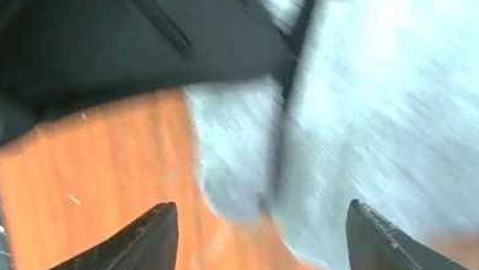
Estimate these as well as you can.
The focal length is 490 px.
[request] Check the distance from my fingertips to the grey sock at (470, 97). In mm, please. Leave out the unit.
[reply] 72
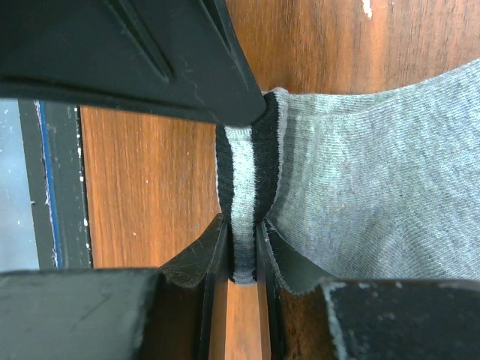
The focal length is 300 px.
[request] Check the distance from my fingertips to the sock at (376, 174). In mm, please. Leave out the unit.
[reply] 67
